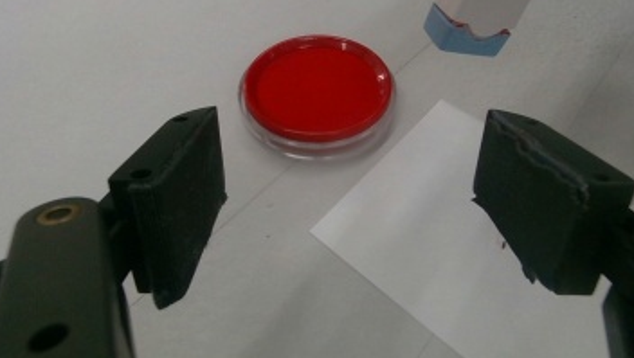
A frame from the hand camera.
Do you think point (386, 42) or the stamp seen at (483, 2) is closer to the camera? The stamp seen at (483, 2)
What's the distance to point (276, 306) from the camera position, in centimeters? 15.0 cm
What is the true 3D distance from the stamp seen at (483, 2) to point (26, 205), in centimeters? 20.2 cm
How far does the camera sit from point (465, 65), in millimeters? 227 mm
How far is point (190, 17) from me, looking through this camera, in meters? 0.259 m
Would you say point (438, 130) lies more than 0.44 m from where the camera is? No
